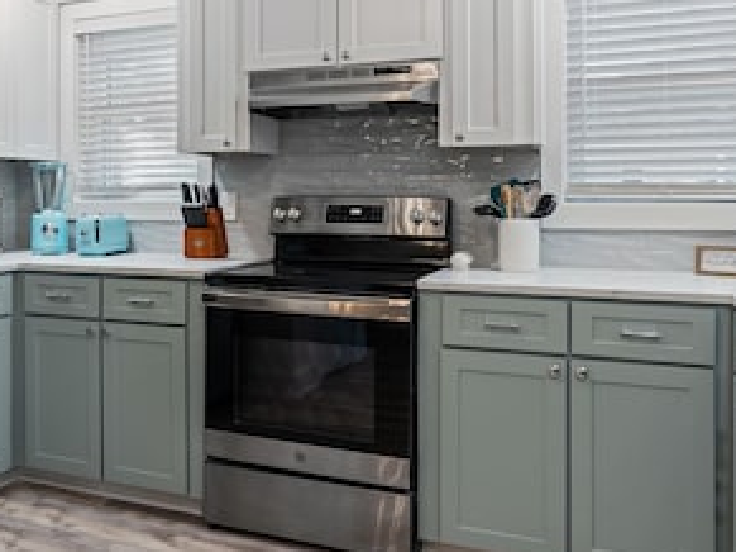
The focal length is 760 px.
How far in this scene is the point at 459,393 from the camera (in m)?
2.53

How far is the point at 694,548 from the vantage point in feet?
7.78

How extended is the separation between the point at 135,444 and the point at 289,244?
3.38 ft

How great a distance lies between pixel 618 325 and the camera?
237 cm

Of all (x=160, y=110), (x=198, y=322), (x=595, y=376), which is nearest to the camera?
(x=595, y=376)

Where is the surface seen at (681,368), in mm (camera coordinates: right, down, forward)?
(890, 257, 2332)

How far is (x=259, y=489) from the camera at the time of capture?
273 cm

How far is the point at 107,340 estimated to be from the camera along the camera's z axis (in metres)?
2.93

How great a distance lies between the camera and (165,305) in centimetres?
286

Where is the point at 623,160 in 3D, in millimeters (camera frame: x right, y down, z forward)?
(956, -446, 2987)

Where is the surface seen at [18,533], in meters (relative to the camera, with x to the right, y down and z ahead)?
(-1.27, 0.92, 2.71)

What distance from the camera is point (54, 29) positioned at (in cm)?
362

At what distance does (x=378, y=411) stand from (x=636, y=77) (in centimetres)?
158

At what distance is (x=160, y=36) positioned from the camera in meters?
3.59

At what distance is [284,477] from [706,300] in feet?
4.78

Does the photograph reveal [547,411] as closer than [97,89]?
Yes

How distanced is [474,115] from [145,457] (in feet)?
5.86

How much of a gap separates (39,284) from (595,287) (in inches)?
83.6

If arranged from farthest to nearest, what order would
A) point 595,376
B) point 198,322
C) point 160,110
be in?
1. point 160,110
2. point 198,322
3. point 595,376

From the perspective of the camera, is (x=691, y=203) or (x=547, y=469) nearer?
(x=547, y=469)

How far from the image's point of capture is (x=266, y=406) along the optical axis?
8.94 ft

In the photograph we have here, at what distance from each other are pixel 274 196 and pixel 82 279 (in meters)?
0.91

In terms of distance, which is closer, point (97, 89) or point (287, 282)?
point (287, 282)
